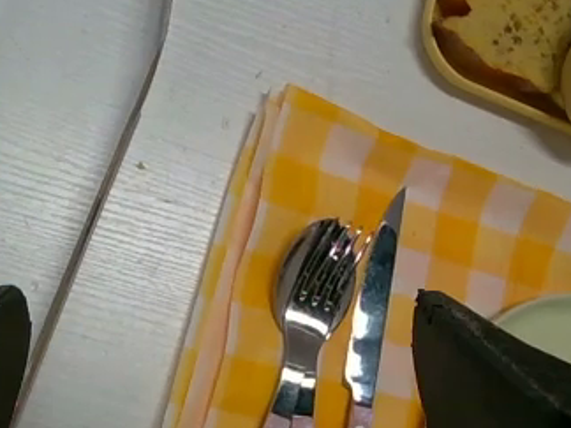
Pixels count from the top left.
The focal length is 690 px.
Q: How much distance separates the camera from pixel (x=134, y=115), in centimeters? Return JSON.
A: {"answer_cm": 33.9}
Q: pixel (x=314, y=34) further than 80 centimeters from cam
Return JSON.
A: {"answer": false}
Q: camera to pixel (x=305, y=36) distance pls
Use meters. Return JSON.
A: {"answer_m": 0.382}
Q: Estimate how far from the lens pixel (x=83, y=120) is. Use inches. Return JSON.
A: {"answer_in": 13.0}
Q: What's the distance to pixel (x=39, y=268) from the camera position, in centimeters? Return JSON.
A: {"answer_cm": 31.0}
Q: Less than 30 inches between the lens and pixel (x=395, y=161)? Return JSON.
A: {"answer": true}
